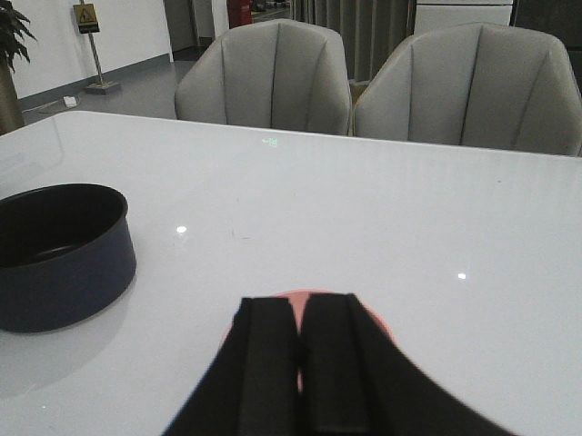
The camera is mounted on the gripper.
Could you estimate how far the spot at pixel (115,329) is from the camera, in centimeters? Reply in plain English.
The estimated depth of the spot at pixel (115,329) from the camera is 44.1 cm.

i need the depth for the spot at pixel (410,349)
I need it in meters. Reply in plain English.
Measured from the camera, the spot at pixel (410,349) is 0.403 m away.

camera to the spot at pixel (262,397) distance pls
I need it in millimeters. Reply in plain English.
The spot at pixel (262,397) has a depth from the camera of 77 mm.

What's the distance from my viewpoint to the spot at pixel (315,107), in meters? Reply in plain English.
The distance between the lens and the spot at pixel (315,107) is 1.123 m.

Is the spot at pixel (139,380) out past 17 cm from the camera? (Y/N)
Y

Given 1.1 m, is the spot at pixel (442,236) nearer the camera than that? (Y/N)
Y

